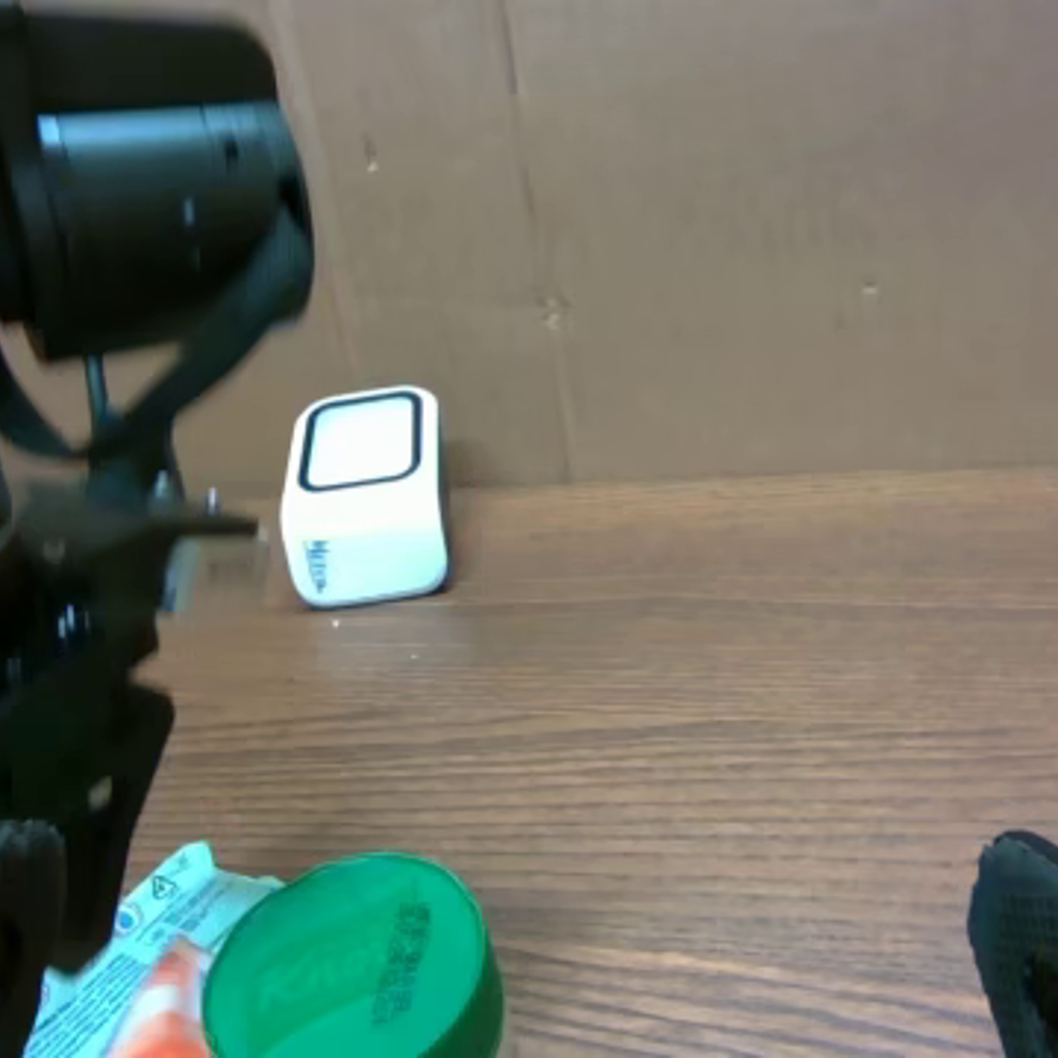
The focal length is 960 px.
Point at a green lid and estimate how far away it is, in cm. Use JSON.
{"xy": [357, 959], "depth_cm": 21.4}
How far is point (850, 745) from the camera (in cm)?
37.6
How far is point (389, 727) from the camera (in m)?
0.434
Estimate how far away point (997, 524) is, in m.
0.513
